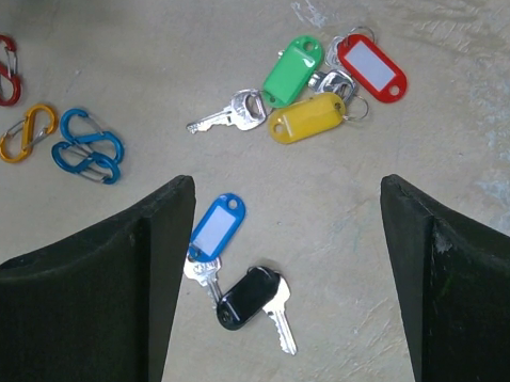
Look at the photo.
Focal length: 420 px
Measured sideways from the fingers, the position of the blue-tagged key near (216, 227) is 5 centimeters left.
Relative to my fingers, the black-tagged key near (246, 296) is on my left.
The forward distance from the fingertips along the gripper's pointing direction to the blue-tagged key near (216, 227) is 4 centimeters.
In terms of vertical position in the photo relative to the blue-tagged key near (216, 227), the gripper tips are further up.
